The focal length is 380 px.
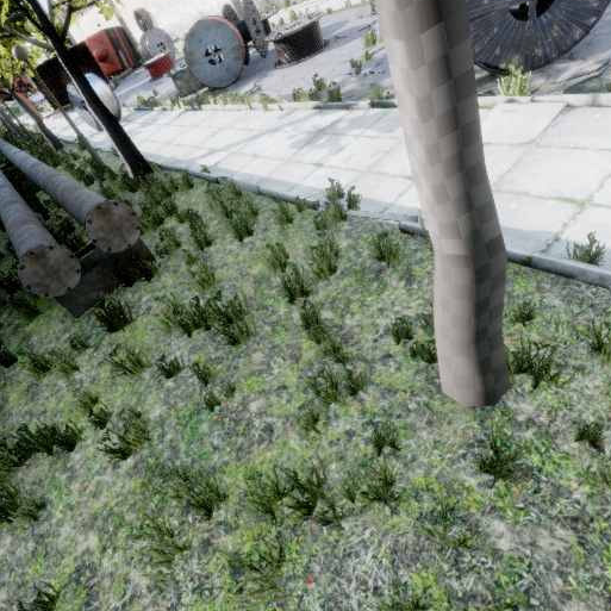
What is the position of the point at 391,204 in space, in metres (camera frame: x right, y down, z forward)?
(1.14, -1.37, 5.22)

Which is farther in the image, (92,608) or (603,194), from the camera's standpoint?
(603,194)

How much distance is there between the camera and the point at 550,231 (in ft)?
13.0

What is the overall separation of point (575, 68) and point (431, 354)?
578 centimetres

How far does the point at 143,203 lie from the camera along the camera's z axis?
7851mm

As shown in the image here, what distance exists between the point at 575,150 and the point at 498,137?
1.04m

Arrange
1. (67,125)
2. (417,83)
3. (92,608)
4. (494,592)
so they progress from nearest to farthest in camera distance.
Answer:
(417,83) < (494,592) < (92,608) < (67,125)

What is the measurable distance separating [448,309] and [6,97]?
9568 centimetres

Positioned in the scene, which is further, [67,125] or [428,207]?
[67,125]

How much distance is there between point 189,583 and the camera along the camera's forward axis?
108 inches

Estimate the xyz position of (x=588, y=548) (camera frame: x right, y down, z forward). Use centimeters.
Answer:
(159, 137, 224)

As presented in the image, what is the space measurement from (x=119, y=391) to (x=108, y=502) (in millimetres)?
1330

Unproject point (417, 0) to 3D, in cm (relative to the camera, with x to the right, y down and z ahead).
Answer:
(38, -105, 134)

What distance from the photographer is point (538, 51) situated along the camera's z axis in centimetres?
633

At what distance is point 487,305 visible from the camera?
2.43 metres

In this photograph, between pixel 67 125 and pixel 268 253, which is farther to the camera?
pixel 67 125

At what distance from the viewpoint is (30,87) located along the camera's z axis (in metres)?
75.3

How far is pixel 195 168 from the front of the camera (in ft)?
28.8

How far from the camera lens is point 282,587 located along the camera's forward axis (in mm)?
2543

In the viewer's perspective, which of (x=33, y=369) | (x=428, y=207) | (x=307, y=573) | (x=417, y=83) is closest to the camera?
(x=417, y=83)

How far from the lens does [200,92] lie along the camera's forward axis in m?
15.0

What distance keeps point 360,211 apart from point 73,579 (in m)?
4.82

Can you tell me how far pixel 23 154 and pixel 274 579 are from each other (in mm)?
14299
